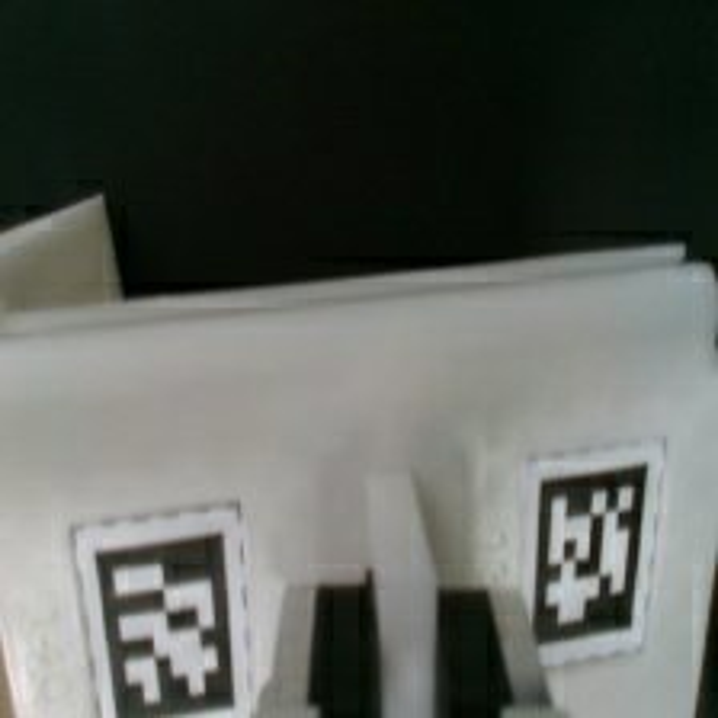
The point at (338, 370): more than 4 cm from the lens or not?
Yes.
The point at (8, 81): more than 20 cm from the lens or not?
No.
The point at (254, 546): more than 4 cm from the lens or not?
Yes.
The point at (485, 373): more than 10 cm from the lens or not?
No.
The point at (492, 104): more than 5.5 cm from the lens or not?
Yes.
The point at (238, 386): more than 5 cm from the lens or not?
Yes.
